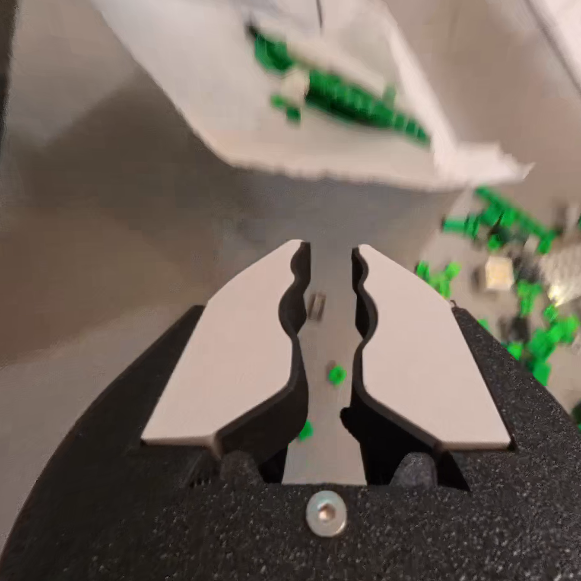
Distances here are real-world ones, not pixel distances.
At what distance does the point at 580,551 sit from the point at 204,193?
218mm

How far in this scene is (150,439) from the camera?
0.220 feet

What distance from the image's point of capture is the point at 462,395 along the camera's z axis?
0.224ft

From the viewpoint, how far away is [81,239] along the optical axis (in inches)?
8.16

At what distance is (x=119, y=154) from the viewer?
22.1 centimetres

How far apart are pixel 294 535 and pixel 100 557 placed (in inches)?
0.98

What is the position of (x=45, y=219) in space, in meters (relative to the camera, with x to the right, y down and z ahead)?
(-0.133, -0.040, 0.209)

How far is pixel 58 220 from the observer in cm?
20.9

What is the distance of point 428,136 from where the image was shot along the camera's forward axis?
0.197 m

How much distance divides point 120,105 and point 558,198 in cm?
31.1

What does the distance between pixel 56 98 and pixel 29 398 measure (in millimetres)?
176

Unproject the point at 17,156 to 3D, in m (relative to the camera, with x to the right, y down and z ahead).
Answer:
(-0.154, -0.078, 0.217)

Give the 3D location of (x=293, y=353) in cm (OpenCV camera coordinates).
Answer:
(0.1, 1.4, 8.1)

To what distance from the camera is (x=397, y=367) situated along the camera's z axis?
0.075m

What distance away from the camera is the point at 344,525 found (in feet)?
0.164

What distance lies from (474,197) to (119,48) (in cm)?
26.3

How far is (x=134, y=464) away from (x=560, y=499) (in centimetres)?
7.0

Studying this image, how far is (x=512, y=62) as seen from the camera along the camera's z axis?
10.44 inches
